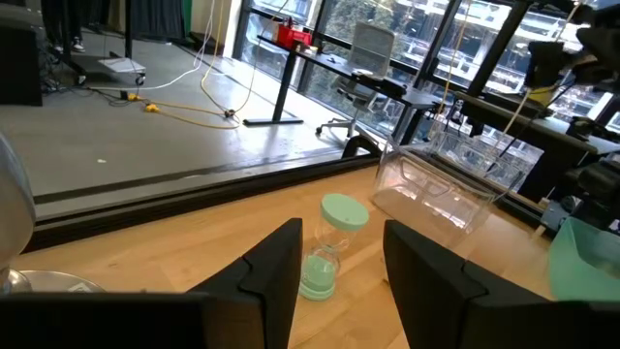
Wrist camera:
Tool tip up/down in camera frame to the teal sandglass at (327, 246): Down.
